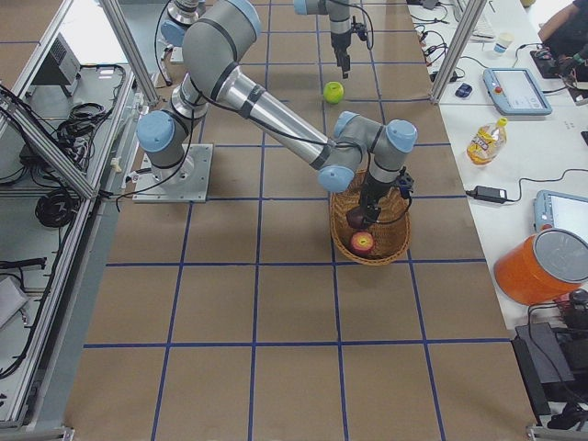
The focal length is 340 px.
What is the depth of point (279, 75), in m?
1.499
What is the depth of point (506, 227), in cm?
120.2
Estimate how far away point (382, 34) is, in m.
1.638
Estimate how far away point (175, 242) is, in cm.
110.1
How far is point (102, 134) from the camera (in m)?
2.188
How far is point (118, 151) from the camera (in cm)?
229.1
